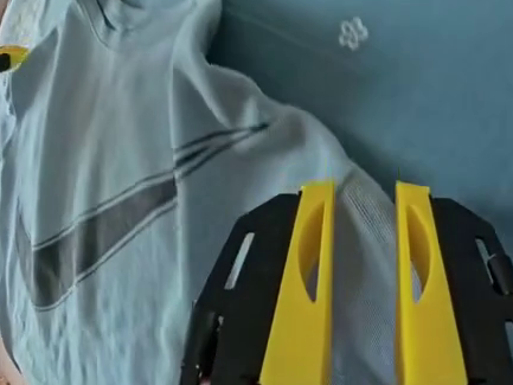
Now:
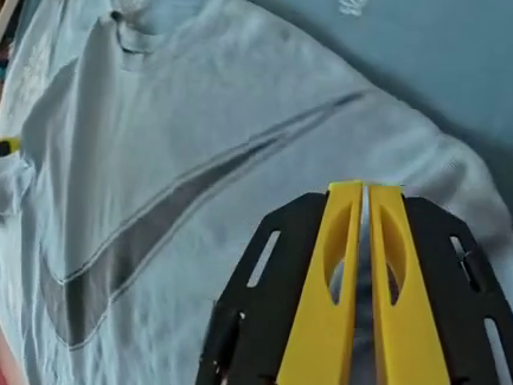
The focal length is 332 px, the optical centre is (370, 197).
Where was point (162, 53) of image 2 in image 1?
[141, 35]
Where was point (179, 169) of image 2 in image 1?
[148, 173]
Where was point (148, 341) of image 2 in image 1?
[108, 326]
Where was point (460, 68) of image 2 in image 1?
[451, 142]
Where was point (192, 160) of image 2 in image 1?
[161, 167]
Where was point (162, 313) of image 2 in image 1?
[123, 306]
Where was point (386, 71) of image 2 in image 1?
[371, 126]
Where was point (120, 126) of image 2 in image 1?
[97, 104]
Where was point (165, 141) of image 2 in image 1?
[137, 137]
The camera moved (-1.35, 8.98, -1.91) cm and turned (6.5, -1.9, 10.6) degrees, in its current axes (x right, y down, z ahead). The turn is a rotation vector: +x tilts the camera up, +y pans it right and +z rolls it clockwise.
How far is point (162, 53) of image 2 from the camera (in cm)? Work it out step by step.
In image 1: (141, 35)
Lens distortion: too large to triangulate
Estimated depth ~ 38.9 cm
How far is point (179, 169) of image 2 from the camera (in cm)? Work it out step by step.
In image 1: (148, 173)
Lens distortion: too large to triangulate
Estimated depth ~ 35.9 cm
